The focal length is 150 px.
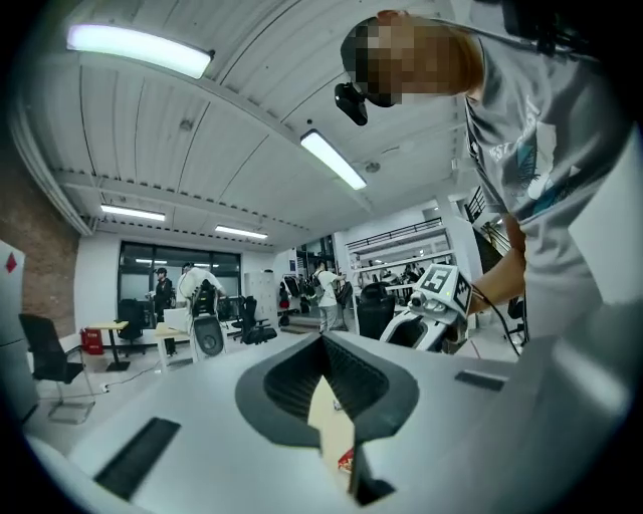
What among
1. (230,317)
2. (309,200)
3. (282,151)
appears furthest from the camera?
(230,317)

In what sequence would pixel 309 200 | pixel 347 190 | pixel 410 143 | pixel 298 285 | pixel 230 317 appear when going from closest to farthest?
pixel 410 143 → pixel 347 190 → pixel 309 200 → pixel 230 317 → pixel 298 285

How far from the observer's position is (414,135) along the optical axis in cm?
151.0

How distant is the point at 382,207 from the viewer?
3355 mm

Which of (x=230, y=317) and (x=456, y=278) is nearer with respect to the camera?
(x=456, y=278)

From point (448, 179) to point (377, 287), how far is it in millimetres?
3064

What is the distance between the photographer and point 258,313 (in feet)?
14.167

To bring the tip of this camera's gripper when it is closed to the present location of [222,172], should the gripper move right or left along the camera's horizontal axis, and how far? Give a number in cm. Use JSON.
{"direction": "left", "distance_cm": 144.9}

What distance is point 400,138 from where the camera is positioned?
1.588 metres

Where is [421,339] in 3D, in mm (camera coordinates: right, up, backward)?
(154, -125, -190)

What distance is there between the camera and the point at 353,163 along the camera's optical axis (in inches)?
80.23

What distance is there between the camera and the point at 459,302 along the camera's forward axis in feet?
0.618

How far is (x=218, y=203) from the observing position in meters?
2.493

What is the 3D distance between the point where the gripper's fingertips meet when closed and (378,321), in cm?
144.5

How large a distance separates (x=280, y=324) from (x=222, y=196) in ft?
14.081

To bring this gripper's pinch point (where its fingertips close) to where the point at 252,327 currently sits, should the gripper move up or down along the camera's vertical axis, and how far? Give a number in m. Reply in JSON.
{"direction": "down", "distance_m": 1.132}

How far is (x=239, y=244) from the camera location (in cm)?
469.3

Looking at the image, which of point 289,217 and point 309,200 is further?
point 289,217

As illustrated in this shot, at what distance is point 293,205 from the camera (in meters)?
3.085

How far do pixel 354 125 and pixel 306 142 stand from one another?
71.3 centimetres

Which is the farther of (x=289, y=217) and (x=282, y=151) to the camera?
(x=289, y=217)

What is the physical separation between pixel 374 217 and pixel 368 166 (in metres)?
1.924

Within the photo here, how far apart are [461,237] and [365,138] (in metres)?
2.470

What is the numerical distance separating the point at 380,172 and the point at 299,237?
10.534 feet

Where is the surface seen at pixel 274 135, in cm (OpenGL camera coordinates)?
(-45.6, 122.0, -121.5)

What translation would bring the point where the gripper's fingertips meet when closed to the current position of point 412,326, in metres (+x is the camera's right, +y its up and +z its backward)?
(0.165, -0.077, -0.138)

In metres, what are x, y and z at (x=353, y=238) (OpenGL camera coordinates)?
(1.321, 0.818, -6.103)
